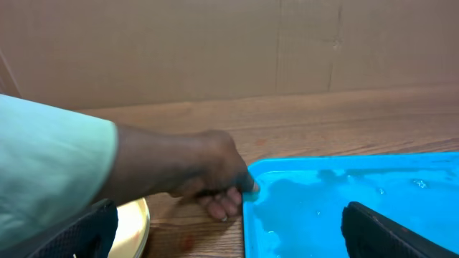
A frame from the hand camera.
Input: Give me the side offset to the light blue plate at [405, 185], measured from the fingertips. (in centimeters) No need to be exact. Leave out the unit. Count right as positive.
Output: 24
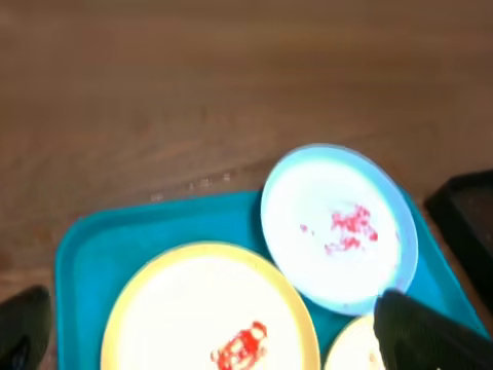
Input: Give me the side offset to the tray at [118, 237], measured from the fingertips. (in centimeters) No need to be exact. Leave out the unit. Use signs: + is right.
Output: -10
